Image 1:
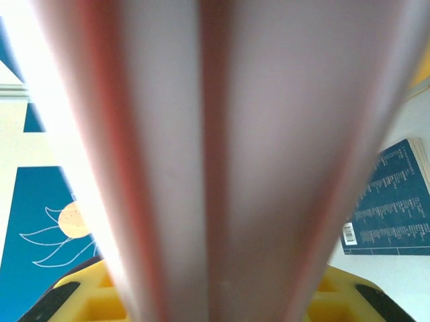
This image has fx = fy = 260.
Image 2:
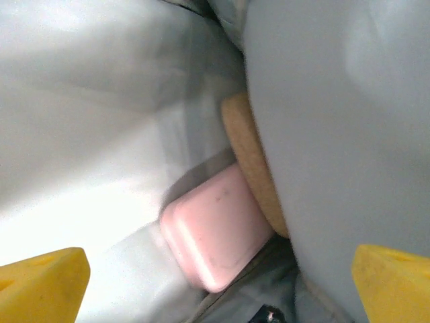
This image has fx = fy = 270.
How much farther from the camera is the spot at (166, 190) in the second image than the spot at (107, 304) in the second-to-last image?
17.4 cm.
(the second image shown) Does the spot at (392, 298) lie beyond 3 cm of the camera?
Yes.
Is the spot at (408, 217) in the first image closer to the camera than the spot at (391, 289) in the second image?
No.
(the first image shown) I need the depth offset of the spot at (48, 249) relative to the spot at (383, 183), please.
25.5 cm.
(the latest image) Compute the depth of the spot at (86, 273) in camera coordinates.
9.5 cm.
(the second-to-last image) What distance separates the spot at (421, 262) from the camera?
29.3 cm.
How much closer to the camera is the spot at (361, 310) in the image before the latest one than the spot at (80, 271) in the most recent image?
3.7 cm.
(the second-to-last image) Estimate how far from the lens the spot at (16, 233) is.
58.4 cm.
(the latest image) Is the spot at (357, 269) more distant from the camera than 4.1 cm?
Yes.
